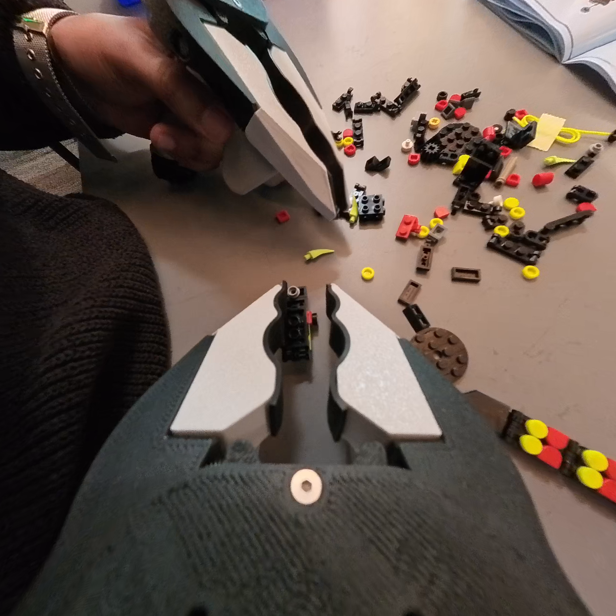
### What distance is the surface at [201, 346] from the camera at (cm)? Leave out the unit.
9

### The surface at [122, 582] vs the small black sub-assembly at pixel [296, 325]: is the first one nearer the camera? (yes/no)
yes

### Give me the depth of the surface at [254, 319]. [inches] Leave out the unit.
4

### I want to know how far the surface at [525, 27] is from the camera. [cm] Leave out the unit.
22

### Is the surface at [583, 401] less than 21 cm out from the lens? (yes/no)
yes

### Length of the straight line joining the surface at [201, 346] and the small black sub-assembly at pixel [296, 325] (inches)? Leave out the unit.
3

